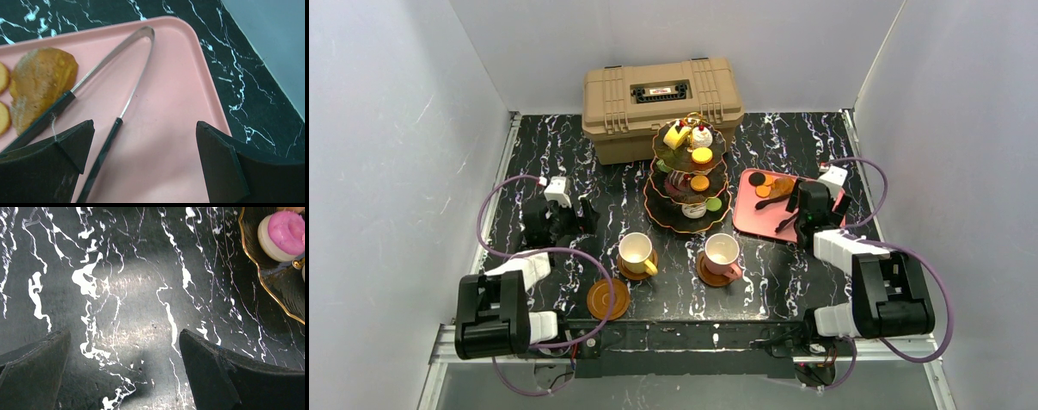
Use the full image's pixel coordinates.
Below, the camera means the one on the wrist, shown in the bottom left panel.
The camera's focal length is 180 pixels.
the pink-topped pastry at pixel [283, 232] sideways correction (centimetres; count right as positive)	+20.2
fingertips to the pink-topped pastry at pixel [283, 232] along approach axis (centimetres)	14.3
